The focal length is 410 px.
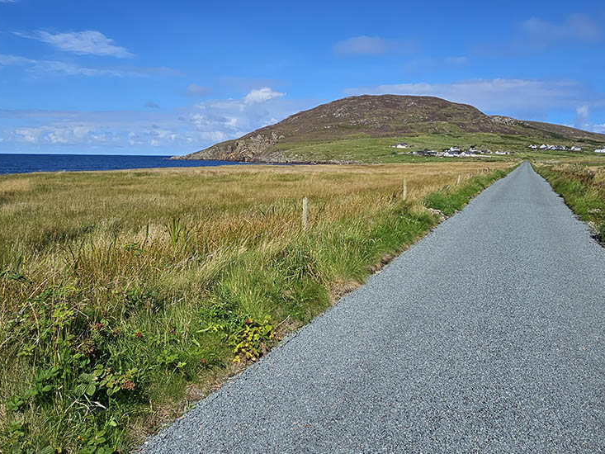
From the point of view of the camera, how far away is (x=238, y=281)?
18.1 feet

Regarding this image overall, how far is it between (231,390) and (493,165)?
3308 inches

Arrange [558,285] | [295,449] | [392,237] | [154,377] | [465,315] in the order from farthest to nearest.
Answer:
[392,237] → [558,285] → [465,315] → [154,377] → [295,449]

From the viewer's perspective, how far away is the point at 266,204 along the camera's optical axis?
660 inches

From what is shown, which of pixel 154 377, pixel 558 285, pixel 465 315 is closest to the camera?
pixel 154 377

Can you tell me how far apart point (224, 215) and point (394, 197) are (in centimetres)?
807

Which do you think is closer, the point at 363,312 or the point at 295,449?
the point at 295,449

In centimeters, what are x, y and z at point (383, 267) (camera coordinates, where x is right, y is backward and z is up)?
(160, -796, -79)

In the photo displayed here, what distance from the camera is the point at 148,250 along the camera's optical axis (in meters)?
6.66

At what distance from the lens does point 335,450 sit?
9.28 feet

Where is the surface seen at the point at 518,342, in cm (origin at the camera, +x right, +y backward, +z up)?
(239, -443, -128)

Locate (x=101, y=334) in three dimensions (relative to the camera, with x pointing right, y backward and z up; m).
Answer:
(-1.91, -3.92, -1.03)

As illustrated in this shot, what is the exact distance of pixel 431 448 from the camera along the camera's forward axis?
2835 mm

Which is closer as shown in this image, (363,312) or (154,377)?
(154,377)

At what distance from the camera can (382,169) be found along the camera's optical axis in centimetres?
6732

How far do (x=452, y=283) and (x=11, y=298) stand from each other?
238 inches

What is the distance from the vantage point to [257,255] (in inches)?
271

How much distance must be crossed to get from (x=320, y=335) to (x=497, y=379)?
74.6 inches

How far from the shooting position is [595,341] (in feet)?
14.7

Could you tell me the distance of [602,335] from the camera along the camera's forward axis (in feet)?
15.2

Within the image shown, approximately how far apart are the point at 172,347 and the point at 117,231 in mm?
6746

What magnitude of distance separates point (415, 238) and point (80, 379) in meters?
8.92

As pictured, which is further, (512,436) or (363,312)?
(363,312)
